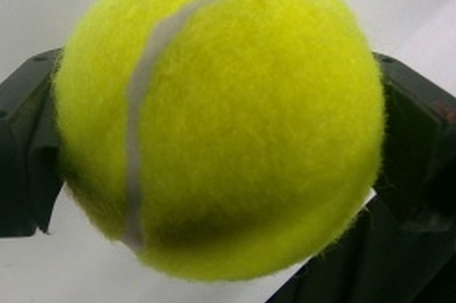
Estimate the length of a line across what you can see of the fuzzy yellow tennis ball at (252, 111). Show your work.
Physical span ≈ 5.3 cm
Opposite edges: (60, 131), (381, 98)
Span in the image = √((381 - 60)² + (131 - 98)²) = 323 px
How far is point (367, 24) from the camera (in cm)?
18.0
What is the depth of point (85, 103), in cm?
5.8
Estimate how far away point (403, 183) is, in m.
0.076
